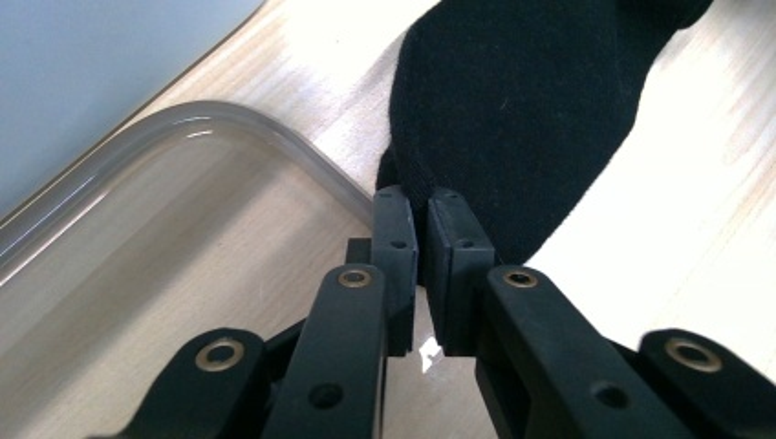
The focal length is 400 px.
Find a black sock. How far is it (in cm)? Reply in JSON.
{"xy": [520, 70], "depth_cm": 13.8}
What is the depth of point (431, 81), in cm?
12.8
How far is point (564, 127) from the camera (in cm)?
13.6
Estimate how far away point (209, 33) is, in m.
0.118
